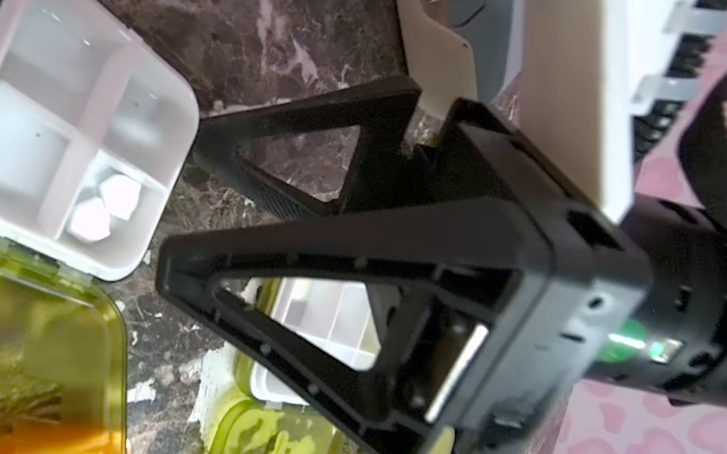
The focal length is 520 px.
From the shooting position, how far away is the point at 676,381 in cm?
17.6

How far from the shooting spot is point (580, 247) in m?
0.12

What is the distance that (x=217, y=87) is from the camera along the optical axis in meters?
0.20

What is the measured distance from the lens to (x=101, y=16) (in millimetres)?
142

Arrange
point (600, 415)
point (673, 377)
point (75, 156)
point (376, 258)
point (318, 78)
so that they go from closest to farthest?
point (376, 258) → point (75, 156) → point (673, 377) → point (318, 78) → point (600, 415)

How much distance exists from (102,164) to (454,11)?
182 millimetres

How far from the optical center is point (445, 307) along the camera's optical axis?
0.399ft

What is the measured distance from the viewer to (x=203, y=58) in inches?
7.41

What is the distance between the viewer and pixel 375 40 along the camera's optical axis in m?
0.27

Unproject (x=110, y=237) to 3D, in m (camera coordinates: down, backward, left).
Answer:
(0.003, -0.152, 0.080)

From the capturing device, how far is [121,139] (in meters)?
0.15

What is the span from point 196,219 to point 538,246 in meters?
0.13

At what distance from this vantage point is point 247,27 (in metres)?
0.20

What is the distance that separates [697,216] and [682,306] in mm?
30

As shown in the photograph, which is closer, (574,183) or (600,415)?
(574,183)

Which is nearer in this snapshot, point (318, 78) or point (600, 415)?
point (318, 78)

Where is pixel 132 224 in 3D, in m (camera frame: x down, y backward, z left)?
(-0.001, -0.158, 0.075)

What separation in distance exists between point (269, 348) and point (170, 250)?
3.5cm

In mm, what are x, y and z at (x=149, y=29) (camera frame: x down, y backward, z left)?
(-61, -169, 72)

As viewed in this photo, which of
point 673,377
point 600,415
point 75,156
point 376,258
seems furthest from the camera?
point 600,415

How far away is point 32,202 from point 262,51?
0.11 metres

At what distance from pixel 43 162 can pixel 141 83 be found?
0.04 metres
